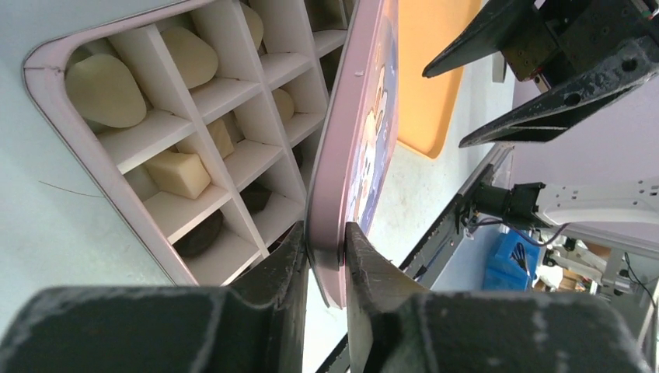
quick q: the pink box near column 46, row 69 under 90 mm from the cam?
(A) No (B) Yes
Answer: A
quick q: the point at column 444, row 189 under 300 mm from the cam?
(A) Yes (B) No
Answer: B
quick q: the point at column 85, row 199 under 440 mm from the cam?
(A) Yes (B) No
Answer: A
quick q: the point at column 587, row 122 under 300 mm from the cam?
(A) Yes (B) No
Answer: B
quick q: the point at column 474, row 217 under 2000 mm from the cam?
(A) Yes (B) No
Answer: A
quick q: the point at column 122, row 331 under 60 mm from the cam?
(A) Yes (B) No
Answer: A
